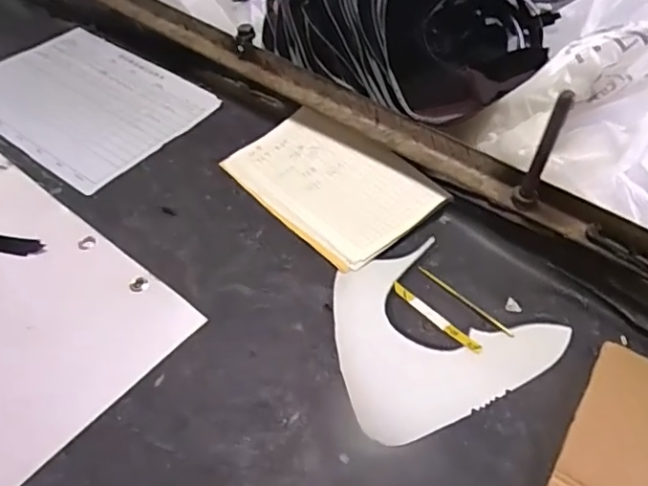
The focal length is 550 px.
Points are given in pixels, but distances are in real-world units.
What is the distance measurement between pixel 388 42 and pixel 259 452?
0.438 m

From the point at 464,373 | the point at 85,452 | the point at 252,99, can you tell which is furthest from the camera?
the point at 252,99

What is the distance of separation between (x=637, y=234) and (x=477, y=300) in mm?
150

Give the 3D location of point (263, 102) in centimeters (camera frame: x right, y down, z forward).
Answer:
(-7.9, -18.1, 71.7)

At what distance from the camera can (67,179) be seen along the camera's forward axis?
1.995ft

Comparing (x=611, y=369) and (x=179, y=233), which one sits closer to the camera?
(x=611, y=369)

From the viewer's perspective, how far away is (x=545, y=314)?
1.613ft

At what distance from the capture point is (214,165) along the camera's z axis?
0.625 metres

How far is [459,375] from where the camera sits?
446 mm

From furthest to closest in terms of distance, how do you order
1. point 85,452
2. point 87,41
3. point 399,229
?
point 87,41 > point 399,229 > point 85,452

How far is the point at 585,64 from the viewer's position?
0.545m

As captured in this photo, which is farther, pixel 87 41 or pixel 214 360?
pixel 87 41

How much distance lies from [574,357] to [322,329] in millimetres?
212

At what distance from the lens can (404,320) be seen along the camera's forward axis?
485 mm

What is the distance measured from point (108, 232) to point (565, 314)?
44.1 cm

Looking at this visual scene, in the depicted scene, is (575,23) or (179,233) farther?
(575,23)

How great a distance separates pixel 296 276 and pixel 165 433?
0.178 metres

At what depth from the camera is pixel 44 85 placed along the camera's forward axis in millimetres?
734

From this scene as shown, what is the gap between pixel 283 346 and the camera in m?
0.466

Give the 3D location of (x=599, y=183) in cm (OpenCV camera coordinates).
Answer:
(27.1, -5.9, 54.5)

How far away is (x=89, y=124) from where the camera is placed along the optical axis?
26.84 inches

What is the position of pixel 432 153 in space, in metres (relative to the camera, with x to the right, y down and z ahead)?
(0.112, -0.092, 0.572)

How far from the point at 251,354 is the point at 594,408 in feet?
0.893
